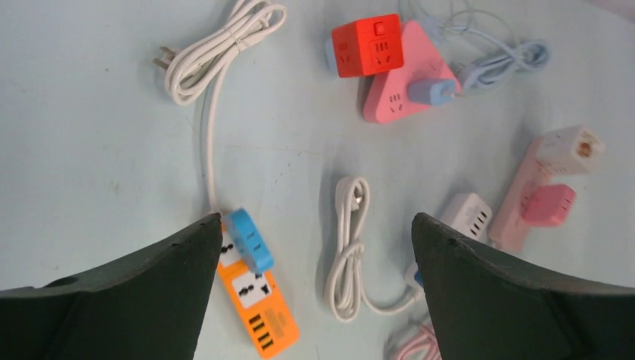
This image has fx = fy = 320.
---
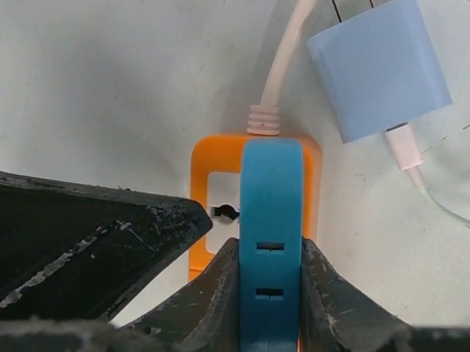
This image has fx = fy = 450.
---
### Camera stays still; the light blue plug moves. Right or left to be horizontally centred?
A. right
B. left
B

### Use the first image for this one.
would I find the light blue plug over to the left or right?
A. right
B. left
A

